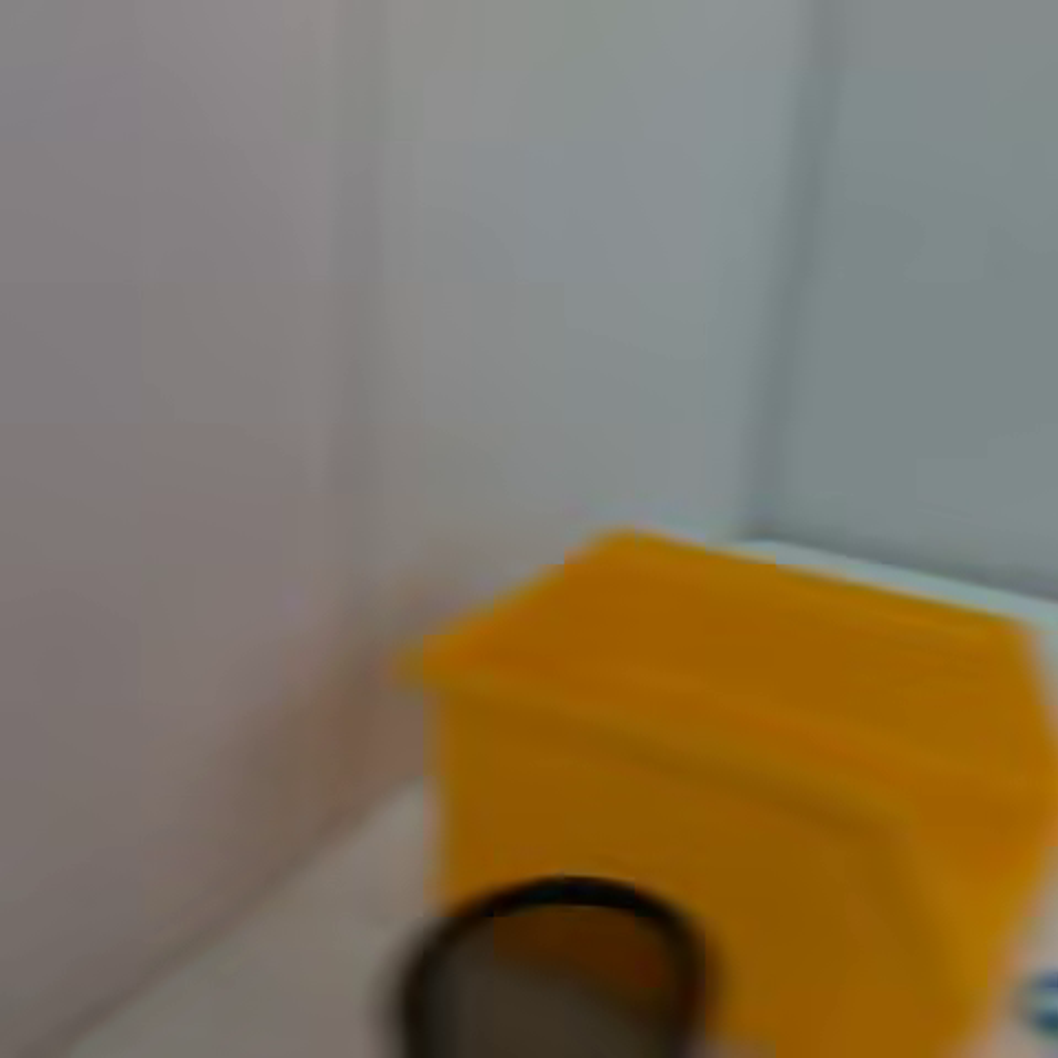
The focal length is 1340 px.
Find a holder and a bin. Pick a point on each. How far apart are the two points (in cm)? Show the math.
Holder: at (554, 995), depth ≈ 37.7 cm
Bin: at (750, 772), depth ≈ 40.7 cm
Difference in the image plane ≈ 8.0 cm
Depth difference = 40.7 - 37.7 = 3.0 cm
Distance = √(difference in the image plane² + depth difference²) = √(8.0² + 3.0²) = 8.5 cm
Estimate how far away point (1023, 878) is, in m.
0.450
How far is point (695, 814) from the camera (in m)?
0.425
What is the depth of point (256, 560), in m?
0.469
